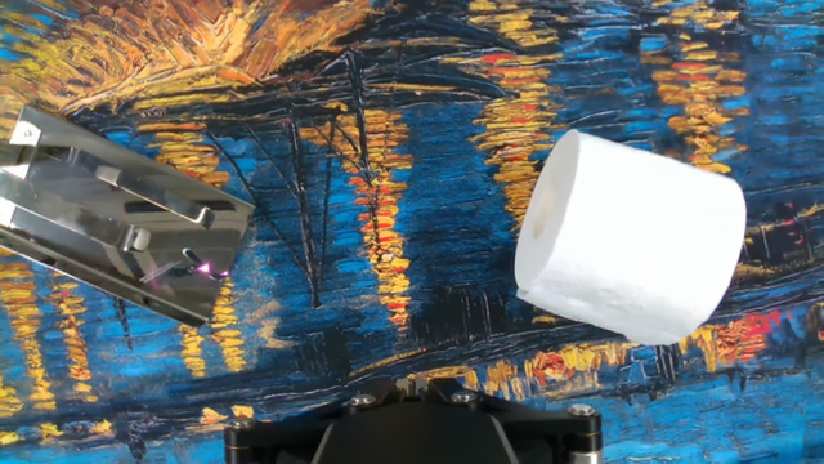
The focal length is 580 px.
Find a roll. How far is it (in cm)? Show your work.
Location: (631, 240)
Edge pixels: (602, 326), (658, 156)
Size in the image = √((658 − 602)² + (326 − 156)²) = 179 px
Physical size ≈ 11.5 cm
Distance from the camera = focal length × physical size / size in the image = 580 × 11.5 / 179 = 37.3 cm
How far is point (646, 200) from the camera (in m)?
0.35
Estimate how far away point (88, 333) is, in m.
0.45
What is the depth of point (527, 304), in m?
0.45
